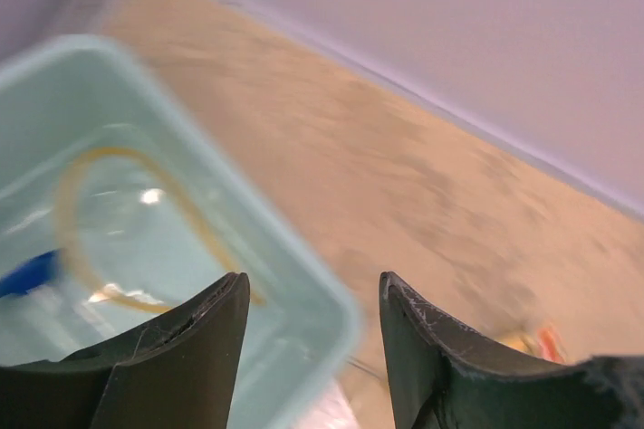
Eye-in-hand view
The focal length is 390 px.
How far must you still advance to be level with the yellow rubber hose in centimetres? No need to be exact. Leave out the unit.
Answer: 12
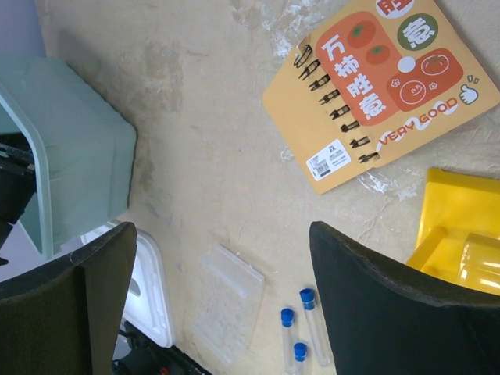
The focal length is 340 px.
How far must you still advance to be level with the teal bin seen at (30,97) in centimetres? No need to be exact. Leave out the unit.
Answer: 28
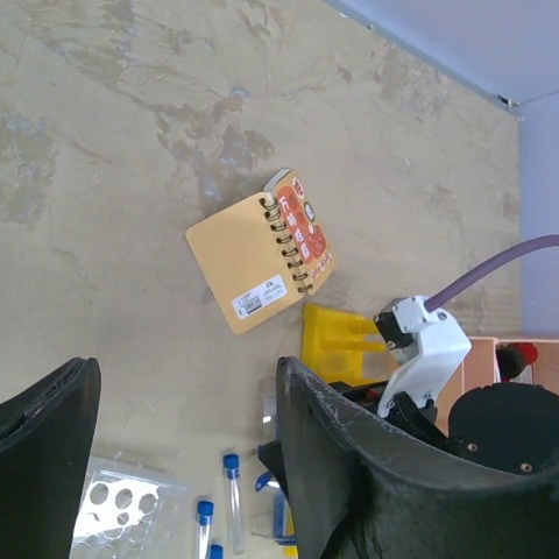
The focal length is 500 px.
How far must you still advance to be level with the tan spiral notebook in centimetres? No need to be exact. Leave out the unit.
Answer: 24
